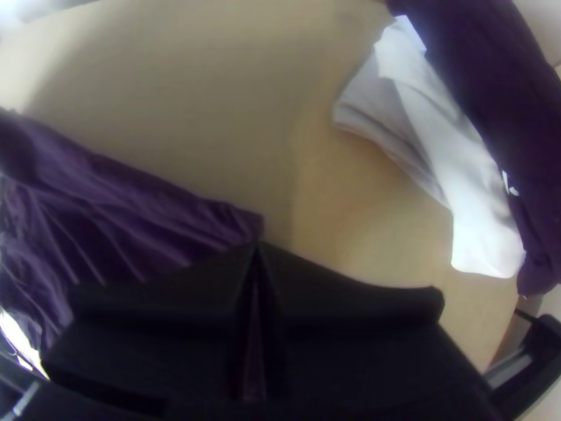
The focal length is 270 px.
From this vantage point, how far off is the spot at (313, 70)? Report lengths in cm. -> roughly 25.0 centimetres
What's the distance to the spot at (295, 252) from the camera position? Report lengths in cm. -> roughly 26.1 centimetres
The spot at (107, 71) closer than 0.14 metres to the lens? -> nope
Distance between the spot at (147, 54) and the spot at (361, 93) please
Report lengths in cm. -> roughly 26.0 centimetres
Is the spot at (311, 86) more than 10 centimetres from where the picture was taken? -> yep
